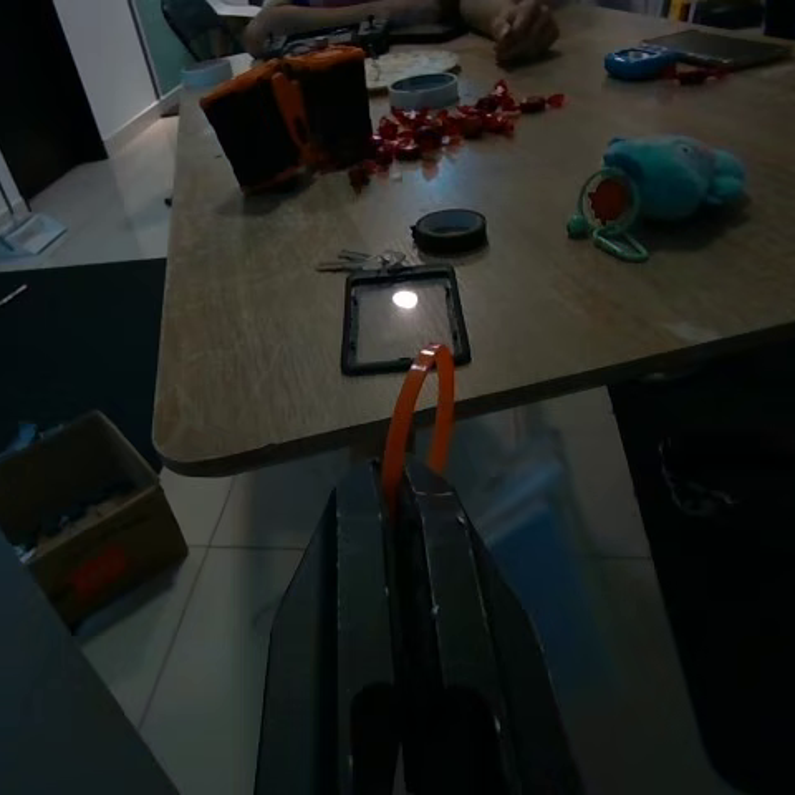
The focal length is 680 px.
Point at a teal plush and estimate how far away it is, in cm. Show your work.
Pixel: (679, 174)
Endpoints: (674, 136), (674, 219)
Apparent span = 219 - 136 = 83 px
True span ≈ 5.2 cm
Distance from the camera = focal length × true span / apparent span = 680 × 5.2 / 83 = 42.6 cm
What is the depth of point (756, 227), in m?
0.416
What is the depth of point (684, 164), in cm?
40.6
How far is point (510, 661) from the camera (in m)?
0.069
